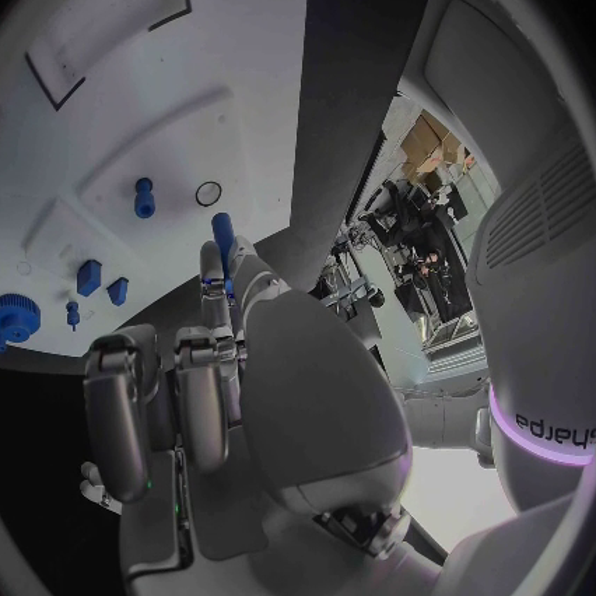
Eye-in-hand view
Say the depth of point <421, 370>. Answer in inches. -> 105.4
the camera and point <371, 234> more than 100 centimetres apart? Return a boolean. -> true
